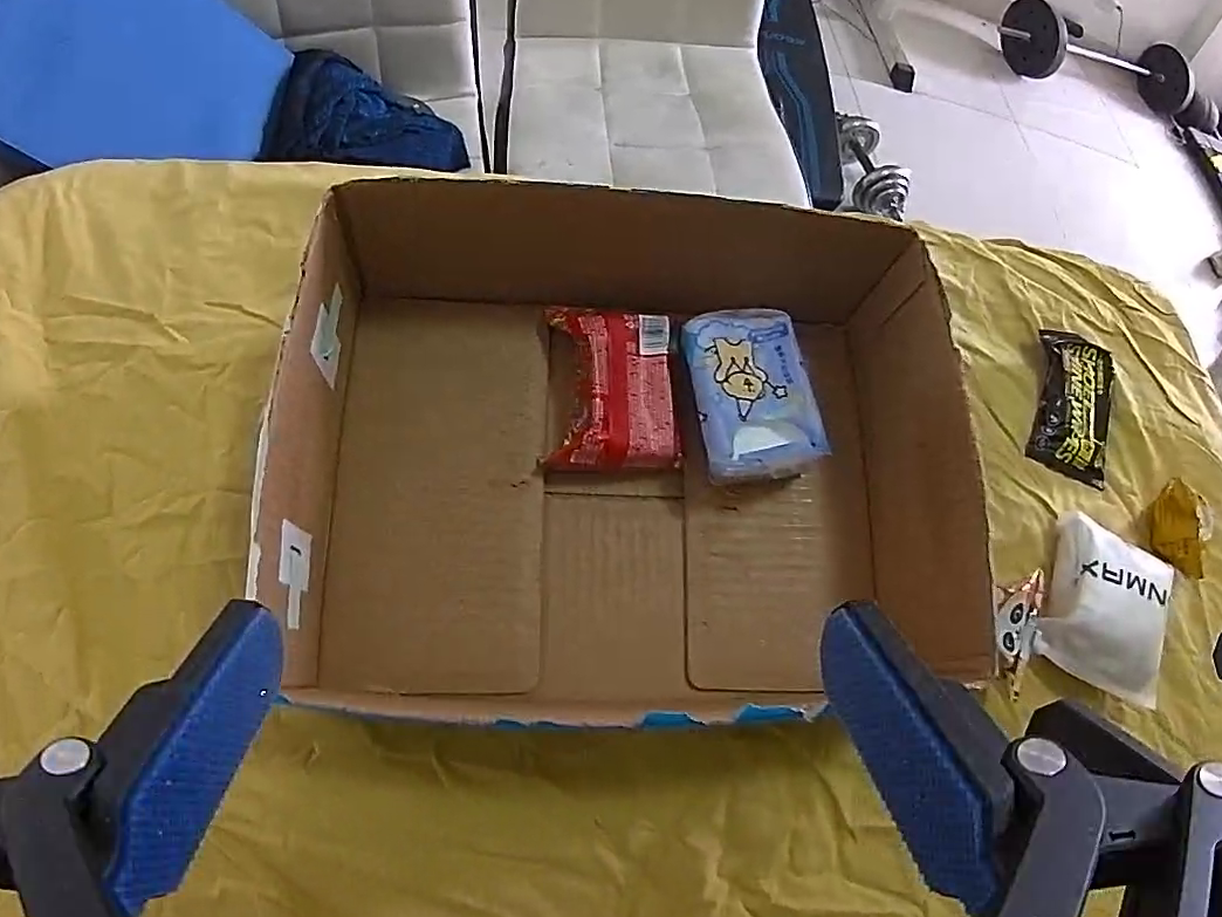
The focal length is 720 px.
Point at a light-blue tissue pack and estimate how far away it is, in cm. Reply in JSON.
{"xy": [761, 423], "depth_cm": 39.0}
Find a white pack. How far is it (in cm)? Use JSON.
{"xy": [1105, 613], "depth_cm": 34.4}
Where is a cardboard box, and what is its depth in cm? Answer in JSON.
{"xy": [436, 576], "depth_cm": 37.9}
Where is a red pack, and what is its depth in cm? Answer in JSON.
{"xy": [624, 385], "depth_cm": 39.8}
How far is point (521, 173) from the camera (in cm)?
89.5
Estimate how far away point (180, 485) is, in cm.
39.3
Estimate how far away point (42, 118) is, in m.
0.49
